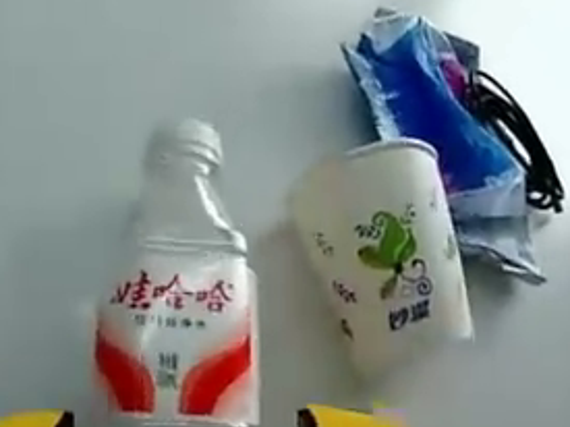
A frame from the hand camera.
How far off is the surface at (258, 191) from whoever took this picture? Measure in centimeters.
21.3cm.
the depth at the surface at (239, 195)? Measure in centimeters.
20.8cm.
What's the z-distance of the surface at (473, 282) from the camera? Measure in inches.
9.4in.
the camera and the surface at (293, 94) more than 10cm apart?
Yes.
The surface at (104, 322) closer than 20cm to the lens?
Yes.
